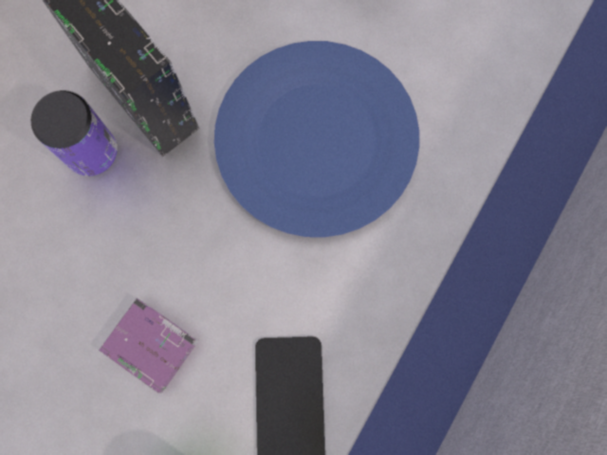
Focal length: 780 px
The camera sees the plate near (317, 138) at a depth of 951 mm.
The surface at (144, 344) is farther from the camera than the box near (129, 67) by 122 mm.
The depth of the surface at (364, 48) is 978 mm.
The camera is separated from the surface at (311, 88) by 963 mm.
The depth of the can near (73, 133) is 831 mm.
